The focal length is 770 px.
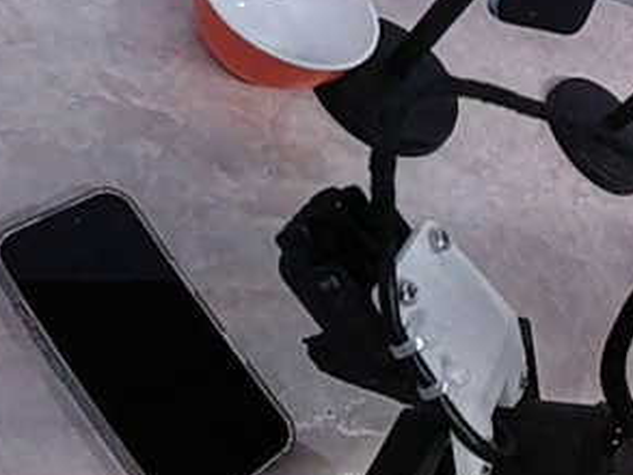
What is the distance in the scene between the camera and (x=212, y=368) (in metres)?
0.344

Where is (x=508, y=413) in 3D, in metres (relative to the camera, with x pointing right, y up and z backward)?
(0.059, -0.055, -0.227)

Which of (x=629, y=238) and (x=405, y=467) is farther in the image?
(x=629, y=238)

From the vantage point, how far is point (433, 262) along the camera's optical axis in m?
0.210

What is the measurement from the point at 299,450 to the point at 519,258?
0.216 metres

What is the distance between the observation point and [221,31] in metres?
0.396

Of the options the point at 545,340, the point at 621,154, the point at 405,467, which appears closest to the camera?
the point at 405,467

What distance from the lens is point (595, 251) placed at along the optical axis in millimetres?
534

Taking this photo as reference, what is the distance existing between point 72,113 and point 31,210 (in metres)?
0.064

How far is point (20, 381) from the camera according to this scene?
0.301m

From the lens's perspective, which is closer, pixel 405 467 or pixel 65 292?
pixel 405 467

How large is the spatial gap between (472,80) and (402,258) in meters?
0.370

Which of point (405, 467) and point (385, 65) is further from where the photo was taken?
point (385, 65)

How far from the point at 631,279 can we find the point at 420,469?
0.386 meters

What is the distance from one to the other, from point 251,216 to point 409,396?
204 millimetres

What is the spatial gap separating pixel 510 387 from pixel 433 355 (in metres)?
0.045

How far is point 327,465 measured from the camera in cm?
35.2

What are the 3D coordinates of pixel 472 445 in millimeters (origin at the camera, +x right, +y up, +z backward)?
(42, -58, -202)

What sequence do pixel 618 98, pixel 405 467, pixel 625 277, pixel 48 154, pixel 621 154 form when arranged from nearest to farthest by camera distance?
pixel 405 467, pixel 48 154, pixel 625 277, pixel 621 154, pixel 618 98

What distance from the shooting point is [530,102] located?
0.573 meters

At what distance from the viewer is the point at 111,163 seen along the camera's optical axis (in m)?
0.376

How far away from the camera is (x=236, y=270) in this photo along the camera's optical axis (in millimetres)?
382

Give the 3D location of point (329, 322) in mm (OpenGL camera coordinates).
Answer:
(4, -24, -212)
